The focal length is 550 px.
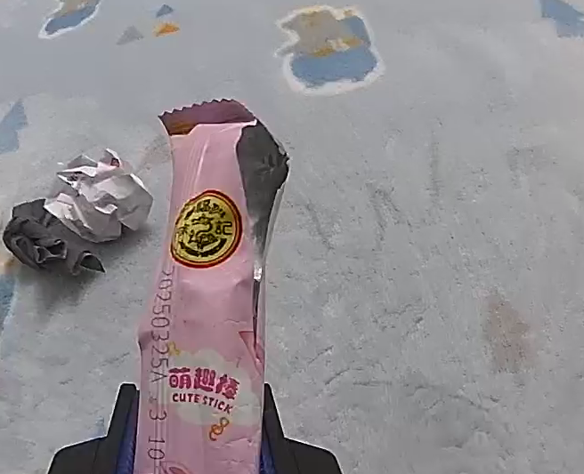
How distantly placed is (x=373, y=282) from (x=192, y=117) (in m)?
0.10

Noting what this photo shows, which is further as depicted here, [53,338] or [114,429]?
[53,338]

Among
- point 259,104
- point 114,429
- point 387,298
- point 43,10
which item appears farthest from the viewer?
point 43,10

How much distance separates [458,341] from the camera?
182 mm

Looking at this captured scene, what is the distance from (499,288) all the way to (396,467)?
0.07 metres

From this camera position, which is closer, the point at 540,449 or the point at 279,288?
the point at 540,449

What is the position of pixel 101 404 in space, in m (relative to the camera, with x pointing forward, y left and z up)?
(0.188, 0.070, -0.062)

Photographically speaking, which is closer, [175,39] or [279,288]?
[279,288]

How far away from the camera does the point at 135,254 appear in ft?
0.75

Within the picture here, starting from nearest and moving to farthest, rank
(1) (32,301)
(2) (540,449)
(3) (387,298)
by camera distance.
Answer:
(2) (540,449)
(3) (387,298)
(1) (32,301)

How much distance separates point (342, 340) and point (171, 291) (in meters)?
0.10

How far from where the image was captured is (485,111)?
0.25 m

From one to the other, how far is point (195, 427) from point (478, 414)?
110 mm

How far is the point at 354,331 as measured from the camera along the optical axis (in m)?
0.19

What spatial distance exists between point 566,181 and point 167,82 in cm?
21.9

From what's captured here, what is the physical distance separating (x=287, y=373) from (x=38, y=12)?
406mm

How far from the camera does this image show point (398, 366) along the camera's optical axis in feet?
0.59

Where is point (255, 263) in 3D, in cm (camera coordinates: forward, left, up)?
(10.4, 0.7, -0.5)

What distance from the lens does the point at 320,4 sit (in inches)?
12.88

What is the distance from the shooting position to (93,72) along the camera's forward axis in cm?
33.0

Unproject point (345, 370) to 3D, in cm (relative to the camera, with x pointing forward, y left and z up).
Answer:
(18.2, -1.9, -4.5)

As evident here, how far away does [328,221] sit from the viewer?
222 millimetres

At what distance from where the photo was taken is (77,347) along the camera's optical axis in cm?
20.5
